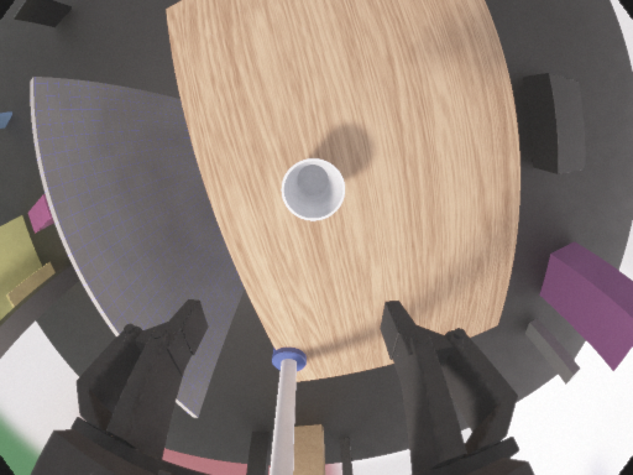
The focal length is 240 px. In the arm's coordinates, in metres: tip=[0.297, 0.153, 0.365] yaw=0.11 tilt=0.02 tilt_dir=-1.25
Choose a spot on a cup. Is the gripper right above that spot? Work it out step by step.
Cup: pixel (313, 189)
Spot straight below the gripper: (305, 183)
Error right in the image ≈ 0.013 m
Error up in the image ≈ -0.012 m
Image right, in the arm's axes = (cos(yaw), sin(yaw)) = (cos(0.11), sin(0.11)) = (0.994, 0.110)
Image up, in the arm's axes = (-sin(yaw), cos(yaw)) = (-0.110, 0.994)
Move = error right × image right + error up × image up = 0.013 × (0.994, 0.110) + (-0.012) × (-0.110, 0.994) = (0.014, -0.010) m
Target = tip + move = (0.297, 0.153) + (0.014, -0.010) = (0.311, 0.143) m
Distance to move = √(0.014² + (-0.010)²) = 0.017 m
Lined up (within 0.02 m)? 0.017 < 0.02, so yes
